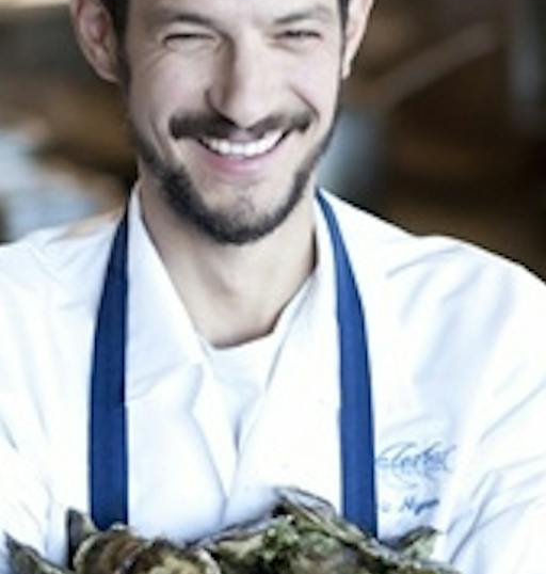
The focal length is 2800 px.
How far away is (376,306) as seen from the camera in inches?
68.7

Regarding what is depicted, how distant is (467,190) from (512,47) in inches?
10.9

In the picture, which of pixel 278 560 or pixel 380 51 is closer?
pixel 278 560

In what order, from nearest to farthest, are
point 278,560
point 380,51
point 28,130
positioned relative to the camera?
point 278,560, point 28,130, point 380,51

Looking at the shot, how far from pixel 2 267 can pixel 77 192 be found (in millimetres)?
1865

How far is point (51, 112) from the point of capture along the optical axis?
4.64 metres

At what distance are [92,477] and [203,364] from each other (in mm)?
98

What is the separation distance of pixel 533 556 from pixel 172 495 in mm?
220

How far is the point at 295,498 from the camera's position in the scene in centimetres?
164

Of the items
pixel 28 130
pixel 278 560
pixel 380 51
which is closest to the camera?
pixel 278 560

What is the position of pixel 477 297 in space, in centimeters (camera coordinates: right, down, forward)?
(13, 1, 174)

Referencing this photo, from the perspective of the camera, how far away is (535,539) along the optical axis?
5.50 feet

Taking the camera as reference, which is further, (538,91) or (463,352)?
(538,91)

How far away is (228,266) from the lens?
1.74m

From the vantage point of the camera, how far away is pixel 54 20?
5.53 m

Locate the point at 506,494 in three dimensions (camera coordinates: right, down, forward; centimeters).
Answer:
(14, 13, 169)

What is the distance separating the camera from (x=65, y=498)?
1.69 m

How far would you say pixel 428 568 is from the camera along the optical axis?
159 centimetres

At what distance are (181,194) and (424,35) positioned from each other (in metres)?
3.38

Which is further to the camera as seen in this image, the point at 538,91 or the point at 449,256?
the point at 538,91

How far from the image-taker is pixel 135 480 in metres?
1.70

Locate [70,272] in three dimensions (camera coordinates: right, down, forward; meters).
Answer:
(-0.13, -0.01, 1.77)

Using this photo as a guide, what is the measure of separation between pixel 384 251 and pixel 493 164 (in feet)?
9.66
